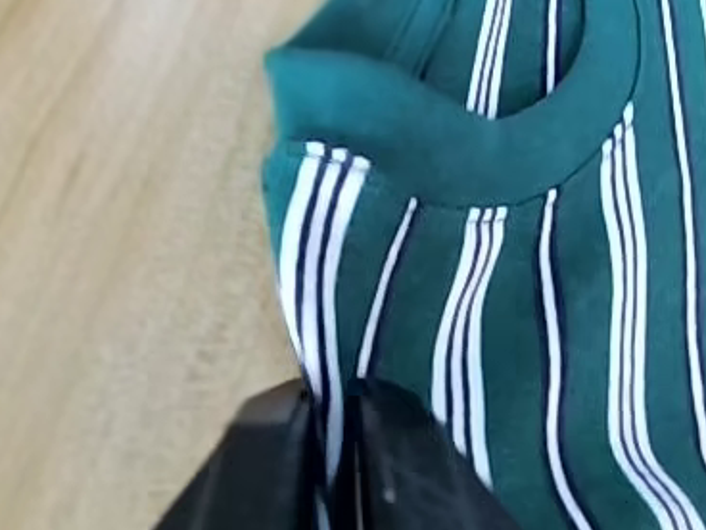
please estimate depth for the surface at (235, 327)
Answer in a sentence.
From the lens, the surface at (235, 327) is about 0.099 m away.
What's the camera's distance to the surface at (355, 273)? Answer in a sentence.
In camera coordinates, the surface at (355, 273) has a depth of 0.107 m.
Is the surface at (334, 413) located more distant from the camera compared to the surface at (513, 214)? Return a boolean.
false
I'd like the distance from the camera to the surface at (348, 2). Answer in a sentence.
The surface at (348, 2) is at a depth of 0.142 m.
Give the depth of the surface at (428, 27) relative to the camera. Answer in a sentence.
Looking through the camera, the surface at (428, 27) is about 0.146 m away.
